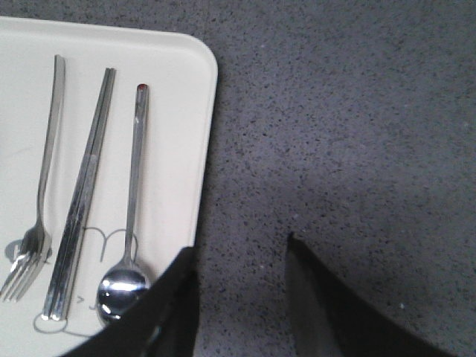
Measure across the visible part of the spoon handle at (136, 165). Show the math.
Physical size ≈ 13.5 cm
Endpoints: (129, 260), (143, 84)
Size in pixels = √((143 − 129)² + (260 − 84)²) = 177 px
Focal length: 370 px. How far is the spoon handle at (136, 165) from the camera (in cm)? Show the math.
Distance from the camera = focal length × physical size ÷ size in pixels = 370 × 13.5 ÷ 177 = 28.2 cm
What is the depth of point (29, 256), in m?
0.252
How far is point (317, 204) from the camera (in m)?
0.270
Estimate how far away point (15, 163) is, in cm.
27.2
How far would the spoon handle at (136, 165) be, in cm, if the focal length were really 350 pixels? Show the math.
Distance from the camera = focal length × physical size ÷ size in pixels = 350 × 13.5 ÷ 177 = 26.7 cm
